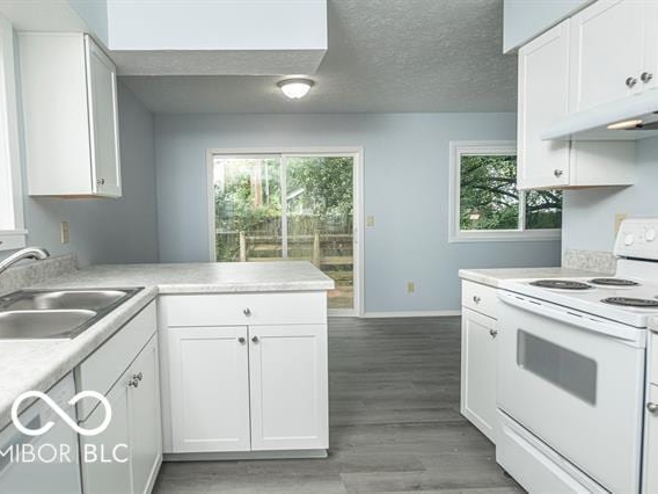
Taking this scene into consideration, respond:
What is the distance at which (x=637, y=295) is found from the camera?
153 centimetres

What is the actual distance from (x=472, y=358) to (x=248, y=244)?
3.24 m

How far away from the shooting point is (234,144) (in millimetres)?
4762

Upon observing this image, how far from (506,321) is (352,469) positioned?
0.98m

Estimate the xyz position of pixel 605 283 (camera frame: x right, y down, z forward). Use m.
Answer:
(1.14, 0.15, 1.76)

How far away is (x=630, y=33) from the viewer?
162 cm

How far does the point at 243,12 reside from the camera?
214 cm

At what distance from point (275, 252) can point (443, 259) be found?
1.96 m

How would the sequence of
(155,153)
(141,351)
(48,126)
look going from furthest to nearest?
(155,153), (48,126), (141,351)

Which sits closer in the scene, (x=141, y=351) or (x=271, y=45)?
(x=141, y=351)

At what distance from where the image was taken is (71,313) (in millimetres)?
1472

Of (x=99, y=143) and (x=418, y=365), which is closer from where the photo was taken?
(x=99, y=143)

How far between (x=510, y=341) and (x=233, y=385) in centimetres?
124

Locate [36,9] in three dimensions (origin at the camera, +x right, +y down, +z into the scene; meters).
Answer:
(-1.18, -0.95, 1.72)

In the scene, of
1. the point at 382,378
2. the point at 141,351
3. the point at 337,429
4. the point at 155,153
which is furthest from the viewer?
the point at 155,153

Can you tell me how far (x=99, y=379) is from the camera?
1182mm

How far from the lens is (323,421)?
2020 mm

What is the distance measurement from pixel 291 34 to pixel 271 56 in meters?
0.17

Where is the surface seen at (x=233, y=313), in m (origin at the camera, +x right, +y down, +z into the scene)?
(-0.43, 0.30, 1.94)

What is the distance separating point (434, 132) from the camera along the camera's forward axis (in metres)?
4.89

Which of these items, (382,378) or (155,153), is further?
(155,153)

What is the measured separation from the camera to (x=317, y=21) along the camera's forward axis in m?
2.18

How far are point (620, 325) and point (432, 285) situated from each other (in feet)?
12.2
